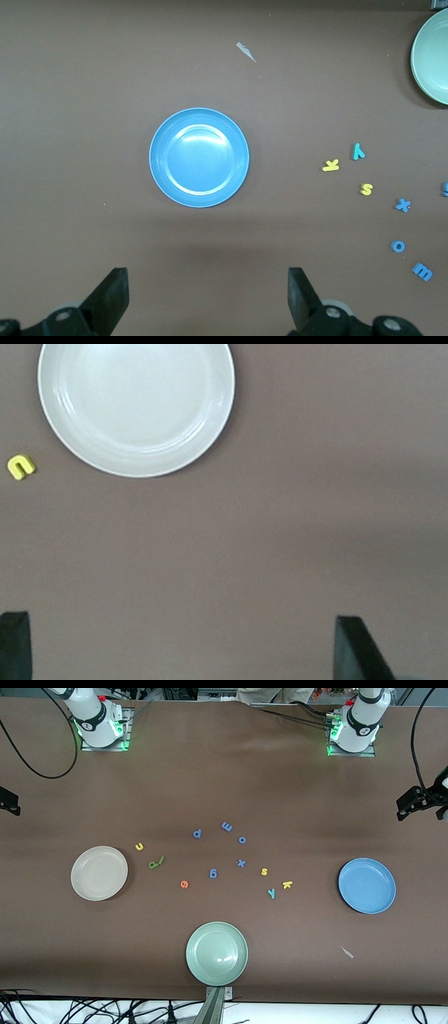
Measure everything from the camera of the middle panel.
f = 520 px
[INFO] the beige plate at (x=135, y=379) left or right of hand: left
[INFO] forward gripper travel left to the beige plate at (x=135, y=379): 0.390 m
